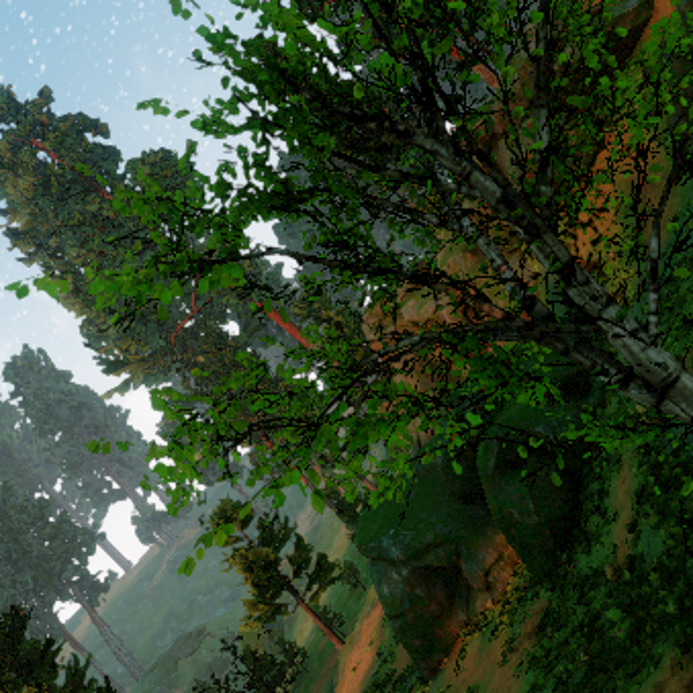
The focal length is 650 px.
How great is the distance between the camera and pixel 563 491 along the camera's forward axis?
18368 millimetres

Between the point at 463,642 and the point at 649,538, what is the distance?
38.2ft

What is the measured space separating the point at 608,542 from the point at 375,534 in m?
11.1

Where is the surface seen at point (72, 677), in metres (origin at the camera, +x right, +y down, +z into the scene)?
(-17.11, 20.65, 45.89)

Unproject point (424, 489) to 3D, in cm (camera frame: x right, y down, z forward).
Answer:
(314, 541, 2606)

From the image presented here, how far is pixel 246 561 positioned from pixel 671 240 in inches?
1252

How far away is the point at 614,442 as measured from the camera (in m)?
5.64

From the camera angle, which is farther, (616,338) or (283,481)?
(616,338)

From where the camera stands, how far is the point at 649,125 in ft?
19.1

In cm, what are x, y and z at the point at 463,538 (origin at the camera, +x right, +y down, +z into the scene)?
(399, 627, 2243)

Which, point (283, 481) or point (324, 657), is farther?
point (324, 657)

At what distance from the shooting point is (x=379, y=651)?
33727mm

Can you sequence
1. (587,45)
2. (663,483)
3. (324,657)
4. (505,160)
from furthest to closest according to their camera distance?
(324,657), (505,160), (663,483), (587,45)

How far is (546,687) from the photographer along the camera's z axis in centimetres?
1524

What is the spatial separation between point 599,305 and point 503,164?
21814 mm

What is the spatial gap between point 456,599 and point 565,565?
677cm

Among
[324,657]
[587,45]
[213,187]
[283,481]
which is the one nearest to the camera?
[283,481]

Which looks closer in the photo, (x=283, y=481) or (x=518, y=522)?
(x=283, y=481)

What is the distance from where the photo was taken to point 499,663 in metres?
19.0

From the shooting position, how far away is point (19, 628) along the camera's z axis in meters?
48.3

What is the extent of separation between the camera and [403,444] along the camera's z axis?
271 inches

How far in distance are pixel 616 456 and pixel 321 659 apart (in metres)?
46.7

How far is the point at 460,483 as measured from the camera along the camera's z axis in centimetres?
2319
